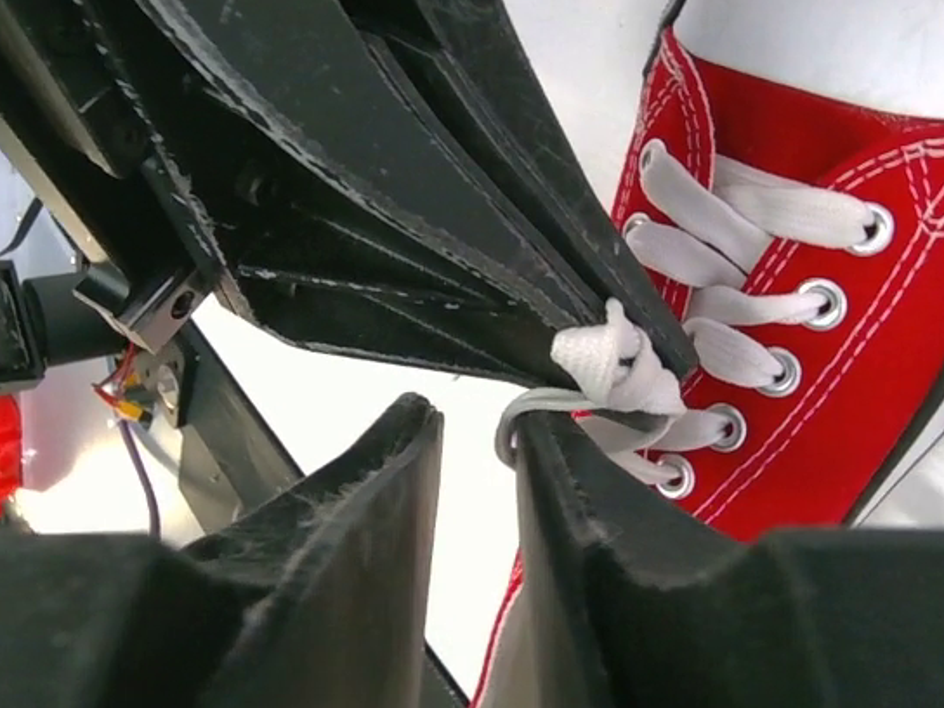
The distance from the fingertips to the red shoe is 3.3 in.
